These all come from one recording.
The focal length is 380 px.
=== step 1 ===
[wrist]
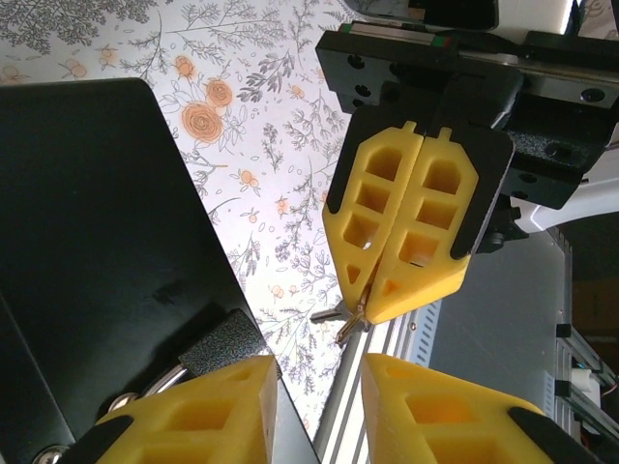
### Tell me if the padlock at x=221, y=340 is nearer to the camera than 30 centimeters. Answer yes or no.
yes

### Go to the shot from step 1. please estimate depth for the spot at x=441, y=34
about 12.7 centimeters

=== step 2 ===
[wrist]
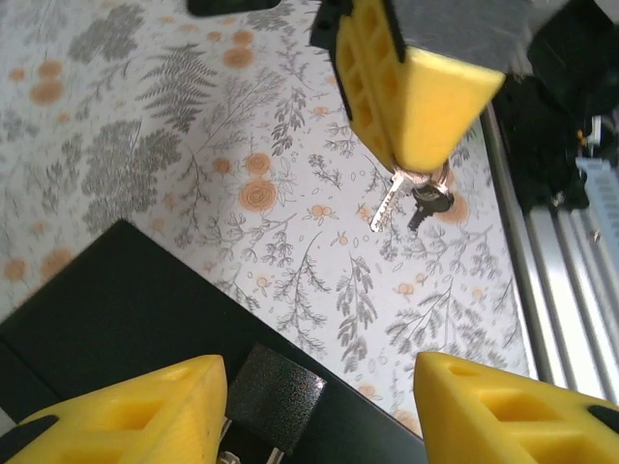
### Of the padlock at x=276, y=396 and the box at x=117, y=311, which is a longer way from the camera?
the box

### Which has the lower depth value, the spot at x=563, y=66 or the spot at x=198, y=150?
the spot at x=563, y=66

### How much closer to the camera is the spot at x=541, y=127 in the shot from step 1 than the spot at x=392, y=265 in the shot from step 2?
23.6 centimeters

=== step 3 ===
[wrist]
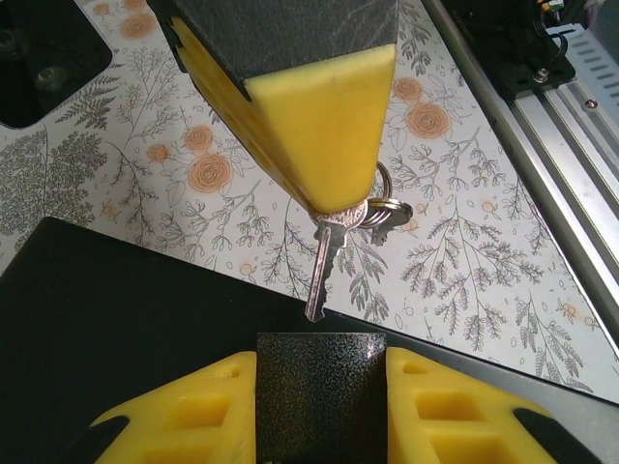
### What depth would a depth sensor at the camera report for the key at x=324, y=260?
about 9.8 centimeters

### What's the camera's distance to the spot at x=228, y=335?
about 10.8 centimeters

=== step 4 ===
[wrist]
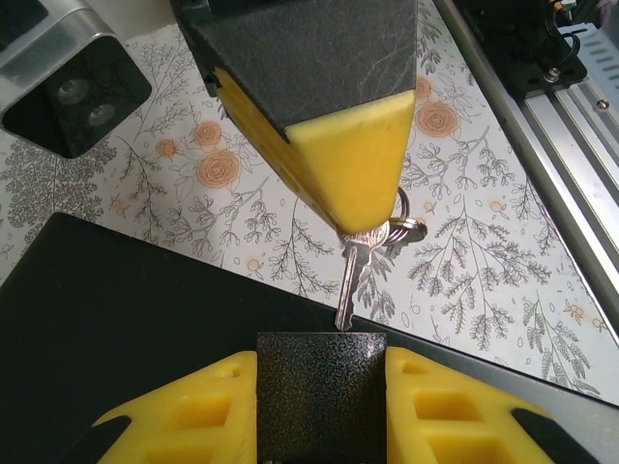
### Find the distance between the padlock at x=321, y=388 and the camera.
about 8.3 centimeters

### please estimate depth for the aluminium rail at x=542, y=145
about 32.8 centimeters

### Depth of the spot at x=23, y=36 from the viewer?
about 9.3 centimeters

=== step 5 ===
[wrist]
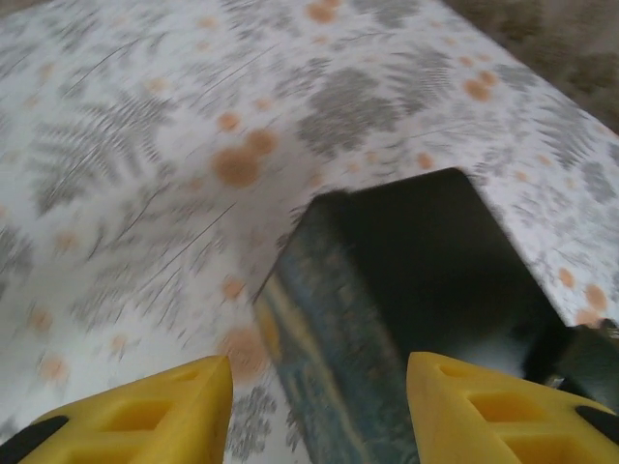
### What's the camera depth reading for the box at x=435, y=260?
about 16.0 centimeters

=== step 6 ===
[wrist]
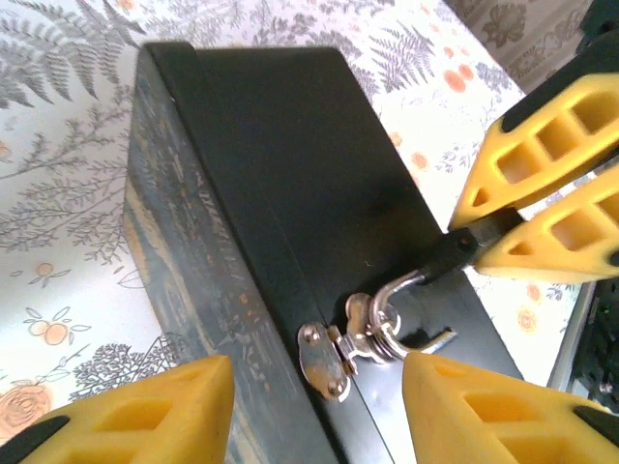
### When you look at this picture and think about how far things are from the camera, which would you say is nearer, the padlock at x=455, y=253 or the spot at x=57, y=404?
the padlock at x=455, y=253

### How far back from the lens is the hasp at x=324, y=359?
about 10.8 centimeters

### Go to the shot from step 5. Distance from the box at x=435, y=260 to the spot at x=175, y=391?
about 11.9 centimeters

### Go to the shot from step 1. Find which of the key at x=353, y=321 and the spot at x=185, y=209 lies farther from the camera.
the spot at x=185, y=209

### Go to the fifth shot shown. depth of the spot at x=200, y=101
about 38.6 centimeters

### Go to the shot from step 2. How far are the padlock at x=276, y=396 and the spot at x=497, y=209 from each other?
about 34.4 centimeters

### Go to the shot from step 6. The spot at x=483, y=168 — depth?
about 12.0 centimeters

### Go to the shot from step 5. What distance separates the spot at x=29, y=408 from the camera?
about 24.0 centimeters

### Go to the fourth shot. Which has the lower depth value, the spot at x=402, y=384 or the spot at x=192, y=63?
the spot at x=402, y=384

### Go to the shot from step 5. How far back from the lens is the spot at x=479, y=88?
about 52.5 centimeters

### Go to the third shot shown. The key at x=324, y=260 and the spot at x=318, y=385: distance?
about 3.0 centimeters

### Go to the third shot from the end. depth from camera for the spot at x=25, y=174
about 34.6 centimeters

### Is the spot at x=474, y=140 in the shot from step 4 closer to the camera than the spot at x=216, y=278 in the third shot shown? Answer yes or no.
no

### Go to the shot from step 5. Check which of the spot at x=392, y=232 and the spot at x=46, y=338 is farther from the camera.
the spot at x=46, y=338

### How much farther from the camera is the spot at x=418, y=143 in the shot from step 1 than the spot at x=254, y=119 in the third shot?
3.0 centimeters

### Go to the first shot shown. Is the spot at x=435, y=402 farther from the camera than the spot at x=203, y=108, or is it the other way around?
the spot at x=203, y=108

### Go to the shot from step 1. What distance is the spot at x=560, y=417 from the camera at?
about 70.8 centimeters

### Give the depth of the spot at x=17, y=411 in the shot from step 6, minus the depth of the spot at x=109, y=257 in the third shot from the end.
9.1 centimeters

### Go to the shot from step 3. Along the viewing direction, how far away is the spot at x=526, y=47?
about 35.3 centimeters

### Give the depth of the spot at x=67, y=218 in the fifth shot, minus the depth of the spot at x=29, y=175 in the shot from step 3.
-4.5 centimeters

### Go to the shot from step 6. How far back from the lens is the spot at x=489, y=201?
about 11.9 centimeters

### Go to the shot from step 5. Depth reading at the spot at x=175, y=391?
about 7.2 centimeters

